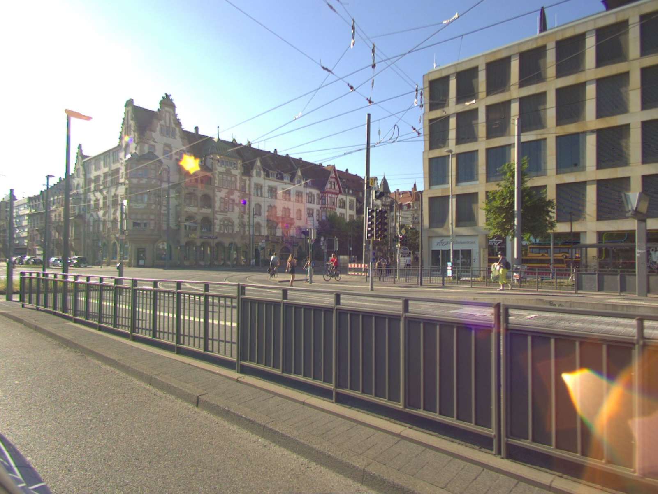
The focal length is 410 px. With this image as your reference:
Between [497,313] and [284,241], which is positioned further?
[284,241]

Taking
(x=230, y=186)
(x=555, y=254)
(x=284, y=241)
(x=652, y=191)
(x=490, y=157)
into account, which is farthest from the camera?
(x=284, y=241)

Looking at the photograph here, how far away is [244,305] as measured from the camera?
13423 millimetres

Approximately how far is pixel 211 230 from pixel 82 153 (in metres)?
31.5

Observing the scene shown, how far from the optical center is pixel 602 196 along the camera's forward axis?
30317 mm

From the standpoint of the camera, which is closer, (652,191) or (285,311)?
(285,311)

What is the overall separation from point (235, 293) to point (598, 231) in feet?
89.3

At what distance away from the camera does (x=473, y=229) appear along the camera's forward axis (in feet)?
120

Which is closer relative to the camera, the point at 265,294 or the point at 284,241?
the point at 265,294

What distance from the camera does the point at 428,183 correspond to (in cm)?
3987

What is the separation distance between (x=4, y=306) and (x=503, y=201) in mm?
26841

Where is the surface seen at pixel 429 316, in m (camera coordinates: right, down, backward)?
(2.70, 1.82, -11.06)

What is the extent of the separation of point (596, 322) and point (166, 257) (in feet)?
176

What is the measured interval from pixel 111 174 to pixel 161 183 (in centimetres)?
1103

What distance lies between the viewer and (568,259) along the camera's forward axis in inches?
1246

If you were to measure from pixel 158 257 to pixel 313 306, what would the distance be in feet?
187

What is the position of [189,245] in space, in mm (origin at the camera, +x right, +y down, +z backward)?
(-21955, -138, -64495)

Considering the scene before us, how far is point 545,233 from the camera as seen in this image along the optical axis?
26056 millimetres

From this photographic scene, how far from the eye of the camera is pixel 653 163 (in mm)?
28393

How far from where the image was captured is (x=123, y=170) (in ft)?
205

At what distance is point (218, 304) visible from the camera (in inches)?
549

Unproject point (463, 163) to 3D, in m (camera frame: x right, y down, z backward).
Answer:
(12.36, -7.50, -37.78)

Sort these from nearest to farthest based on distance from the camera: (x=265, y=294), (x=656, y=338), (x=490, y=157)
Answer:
(x=656, y=338) → (x=265, y=294) → (x=490, y=157)
